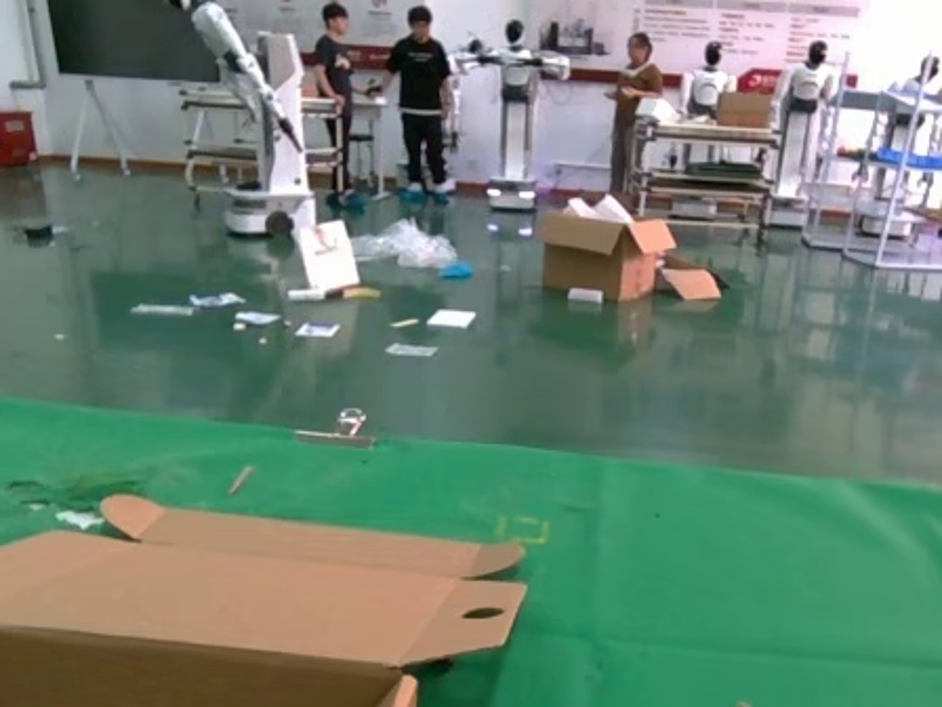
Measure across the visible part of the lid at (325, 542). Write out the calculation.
True span ≈ 29.9 cm
Edges: (105, 515), (511, 566)
Span in the image = √((511 − 105)² + (566 − 515)²) = 409 px
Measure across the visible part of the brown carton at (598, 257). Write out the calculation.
True span ≈ 57.6 cm
Edges: (545, 253), (656, 262)
Span in the image = √((656 − 545)² + (262 − 253)²) = 111 px
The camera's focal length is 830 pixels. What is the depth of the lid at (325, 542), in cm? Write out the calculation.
Distance from the camera = focal length × true span ÷ span in the image = 830 × 29.9 ÷ 409 = 60.7 cm
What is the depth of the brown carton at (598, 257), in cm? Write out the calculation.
Distance from the camera = focal length × true span ÷ span in the image = 830 × 57.6 ÷ 111 = 430.7 cm
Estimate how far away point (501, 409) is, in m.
2.932
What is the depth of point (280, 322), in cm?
357.3
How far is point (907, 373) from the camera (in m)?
3.448
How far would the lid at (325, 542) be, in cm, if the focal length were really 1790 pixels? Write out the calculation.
Distance from the camera = focal length × true span ÷ span in the image = 1790 × 29.9 ÷ 409 = 130.9 cm
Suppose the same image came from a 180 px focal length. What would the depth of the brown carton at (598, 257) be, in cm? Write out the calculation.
Distance from the camera = focal length × true span ÷ span in the image = 180 × 57.6 ÷ 111 = 93.4 cm
